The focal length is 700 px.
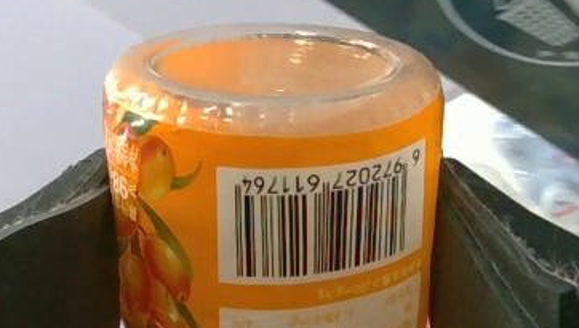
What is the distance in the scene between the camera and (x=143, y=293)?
111mm

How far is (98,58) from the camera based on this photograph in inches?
39.35

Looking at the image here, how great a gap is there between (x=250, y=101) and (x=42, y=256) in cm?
3.5

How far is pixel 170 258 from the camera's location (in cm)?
10.4

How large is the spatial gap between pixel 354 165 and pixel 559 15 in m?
0.359

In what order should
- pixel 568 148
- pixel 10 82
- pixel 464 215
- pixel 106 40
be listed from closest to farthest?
pixel 464 215, pixel 568 148, pixel 10 82, pixel 106 40

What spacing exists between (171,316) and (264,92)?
3.9cm

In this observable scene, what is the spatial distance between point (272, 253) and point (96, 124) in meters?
0.912

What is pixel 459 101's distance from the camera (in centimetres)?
87.6

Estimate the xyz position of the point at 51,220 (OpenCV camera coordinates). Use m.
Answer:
(-0.034, 0.008, 0.102)

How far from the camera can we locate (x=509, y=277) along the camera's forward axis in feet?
0.294

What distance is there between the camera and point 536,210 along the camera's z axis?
0.573 meters

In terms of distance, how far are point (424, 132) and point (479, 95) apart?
434mm

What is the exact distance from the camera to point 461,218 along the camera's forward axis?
0.365ft

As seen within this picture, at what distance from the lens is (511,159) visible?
662 mm

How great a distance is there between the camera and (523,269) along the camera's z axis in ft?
0.282

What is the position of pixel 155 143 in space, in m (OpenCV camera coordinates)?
(-0.019, -0.003, 0.100)

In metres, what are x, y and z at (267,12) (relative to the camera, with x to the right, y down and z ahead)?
(-0.028, -0.201, 0.905)

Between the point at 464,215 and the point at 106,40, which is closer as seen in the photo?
the point at 464,215

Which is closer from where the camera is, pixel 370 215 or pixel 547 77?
pixel 370 215

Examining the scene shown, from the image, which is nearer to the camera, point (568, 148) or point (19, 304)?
point (19, 304)

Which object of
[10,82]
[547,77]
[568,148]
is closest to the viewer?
[547,77]
